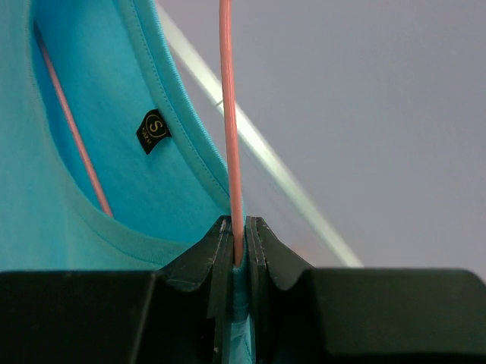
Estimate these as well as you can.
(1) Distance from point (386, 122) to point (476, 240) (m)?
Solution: 0.189 metres
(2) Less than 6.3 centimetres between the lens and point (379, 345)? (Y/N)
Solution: Y
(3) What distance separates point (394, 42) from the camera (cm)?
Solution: 38.6 centimetres
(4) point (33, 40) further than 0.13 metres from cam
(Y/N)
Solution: Y
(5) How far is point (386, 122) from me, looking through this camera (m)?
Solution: 0.390 metres
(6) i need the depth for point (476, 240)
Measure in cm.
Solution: 38.1 centimetres
